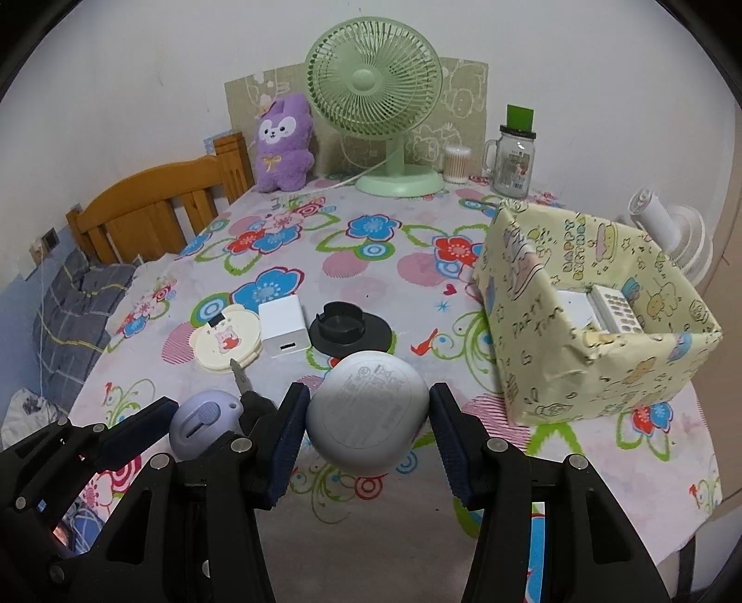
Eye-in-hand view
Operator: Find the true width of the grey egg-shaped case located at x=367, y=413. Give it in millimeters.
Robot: 43 mm
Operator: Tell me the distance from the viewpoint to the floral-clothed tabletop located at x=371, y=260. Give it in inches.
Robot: 12.7 in
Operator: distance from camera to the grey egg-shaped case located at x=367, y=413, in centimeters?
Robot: 10.1 cm
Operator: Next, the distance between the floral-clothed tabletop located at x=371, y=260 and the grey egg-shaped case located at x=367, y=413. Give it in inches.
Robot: 9.5 in
